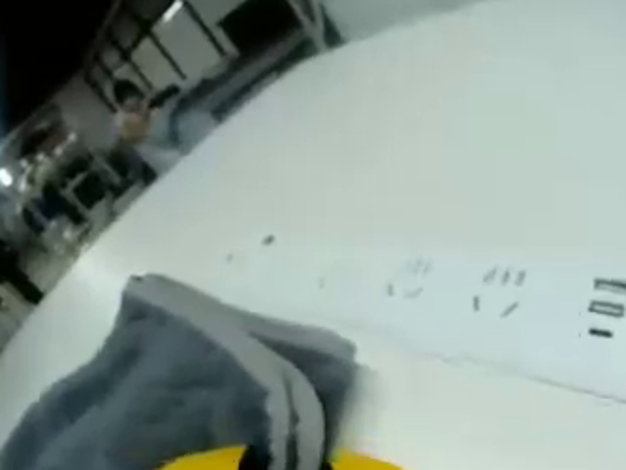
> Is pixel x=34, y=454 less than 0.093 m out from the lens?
nope
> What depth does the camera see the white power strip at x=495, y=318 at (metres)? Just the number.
0.130
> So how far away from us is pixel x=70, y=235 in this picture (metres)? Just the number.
4.053
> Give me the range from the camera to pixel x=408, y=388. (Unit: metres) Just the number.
0.128
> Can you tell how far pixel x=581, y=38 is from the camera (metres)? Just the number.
0.268
